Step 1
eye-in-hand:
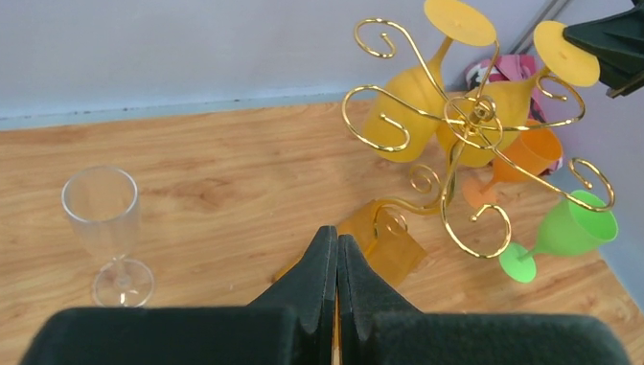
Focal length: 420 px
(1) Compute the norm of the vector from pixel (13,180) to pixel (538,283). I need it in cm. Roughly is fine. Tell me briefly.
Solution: Just about 79 cm.
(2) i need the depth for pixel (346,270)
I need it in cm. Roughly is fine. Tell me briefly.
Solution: I'd say 10 cm.
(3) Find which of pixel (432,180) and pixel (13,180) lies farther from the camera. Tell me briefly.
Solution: That would be pixel (432,180).
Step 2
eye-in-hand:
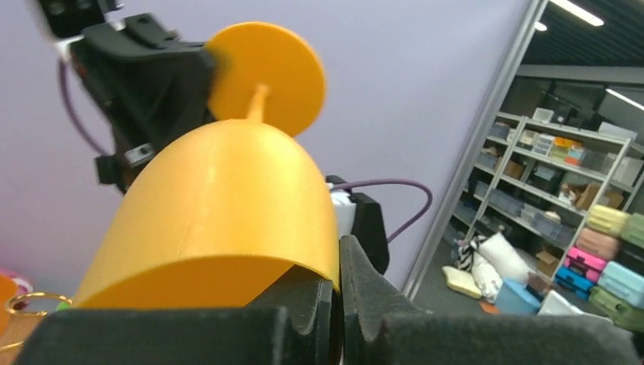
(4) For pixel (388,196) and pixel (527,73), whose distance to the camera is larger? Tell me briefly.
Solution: Pixel (527,73).
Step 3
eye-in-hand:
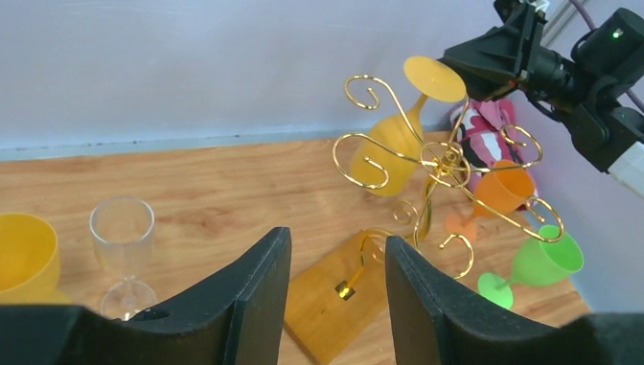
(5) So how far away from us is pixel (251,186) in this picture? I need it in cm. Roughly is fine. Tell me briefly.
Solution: Roughly 71 cm.
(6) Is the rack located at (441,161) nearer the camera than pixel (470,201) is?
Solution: Yep
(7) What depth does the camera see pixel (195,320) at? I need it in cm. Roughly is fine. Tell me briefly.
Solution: Roughly 7 cm from the viewpoint.
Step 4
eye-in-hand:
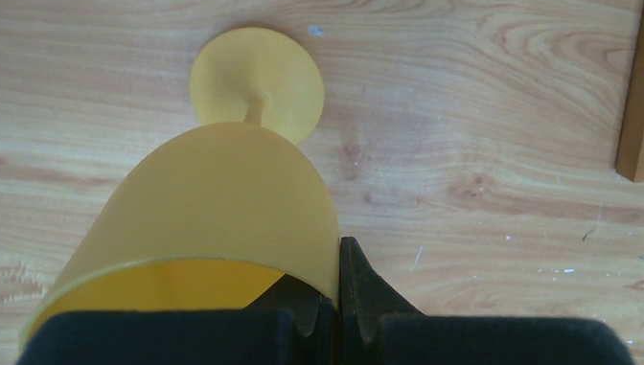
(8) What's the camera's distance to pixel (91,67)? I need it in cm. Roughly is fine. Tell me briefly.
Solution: Roughly 23 cm from the viewpoint.
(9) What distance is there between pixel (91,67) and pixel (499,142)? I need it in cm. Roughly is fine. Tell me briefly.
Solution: roughly 25 cm
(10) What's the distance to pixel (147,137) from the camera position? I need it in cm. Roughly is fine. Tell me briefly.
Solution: Depth: 24 cm.
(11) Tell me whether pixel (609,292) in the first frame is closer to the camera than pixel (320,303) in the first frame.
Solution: Nope
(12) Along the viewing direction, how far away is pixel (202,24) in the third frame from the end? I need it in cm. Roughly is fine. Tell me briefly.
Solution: Close to 74 cm.
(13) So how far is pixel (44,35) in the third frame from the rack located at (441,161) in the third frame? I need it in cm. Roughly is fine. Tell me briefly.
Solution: Estimated: 50 cm.
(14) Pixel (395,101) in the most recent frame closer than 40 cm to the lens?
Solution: Yep
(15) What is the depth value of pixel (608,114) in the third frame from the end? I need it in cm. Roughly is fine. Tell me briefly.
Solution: The depth is 440 cm.
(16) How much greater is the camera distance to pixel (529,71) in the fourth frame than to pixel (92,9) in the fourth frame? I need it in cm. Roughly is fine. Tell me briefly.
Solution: 4 cm.
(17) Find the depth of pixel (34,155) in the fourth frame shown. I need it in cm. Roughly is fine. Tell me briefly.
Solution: It's roughly 24 cm from the lens.
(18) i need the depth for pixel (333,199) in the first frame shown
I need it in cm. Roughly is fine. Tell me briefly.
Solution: Depth: 65 cm.
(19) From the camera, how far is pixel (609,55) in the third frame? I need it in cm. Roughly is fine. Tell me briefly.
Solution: About 44 cm from the camera.
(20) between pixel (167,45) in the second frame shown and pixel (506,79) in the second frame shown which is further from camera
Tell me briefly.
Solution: Pixel (506,79) in the second frame shown is further.
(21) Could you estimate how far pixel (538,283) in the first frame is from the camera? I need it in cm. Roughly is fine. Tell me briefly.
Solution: Looks like 68 cm.
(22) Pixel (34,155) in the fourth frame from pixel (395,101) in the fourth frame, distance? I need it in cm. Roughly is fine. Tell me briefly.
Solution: I'd say 21 cm.
